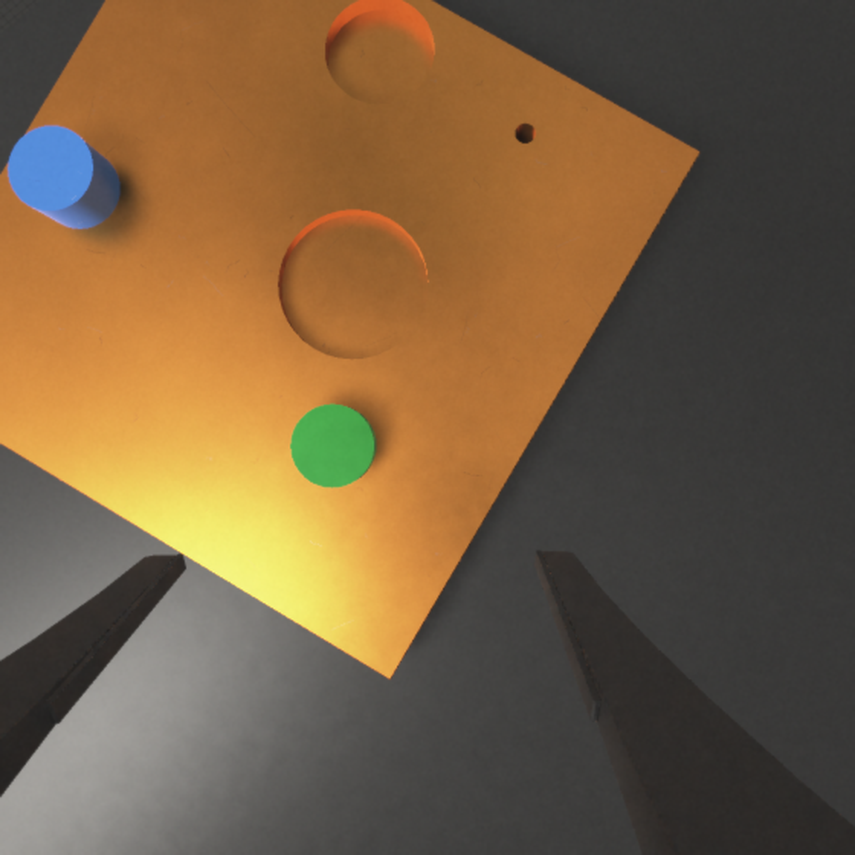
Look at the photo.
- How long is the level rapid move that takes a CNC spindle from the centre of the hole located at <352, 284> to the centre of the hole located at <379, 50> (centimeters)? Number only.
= 8
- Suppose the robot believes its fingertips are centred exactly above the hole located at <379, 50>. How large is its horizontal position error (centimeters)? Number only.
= 16
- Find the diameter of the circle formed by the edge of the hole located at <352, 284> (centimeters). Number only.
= 5
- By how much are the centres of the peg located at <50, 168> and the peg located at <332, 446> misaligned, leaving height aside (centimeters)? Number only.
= 13
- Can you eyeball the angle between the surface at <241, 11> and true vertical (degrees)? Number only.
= 90
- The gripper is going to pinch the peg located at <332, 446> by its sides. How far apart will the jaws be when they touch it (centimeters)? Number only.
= 3
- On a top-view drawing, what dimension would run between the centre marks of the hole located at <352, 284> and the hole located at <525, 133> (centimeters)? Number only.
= 8
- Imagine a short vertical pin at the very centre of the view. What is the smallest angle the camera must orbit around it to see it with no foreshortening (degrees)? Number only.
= 89
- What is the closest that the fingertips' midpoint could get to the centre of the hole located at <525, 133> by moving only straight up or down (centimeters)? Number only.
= 14
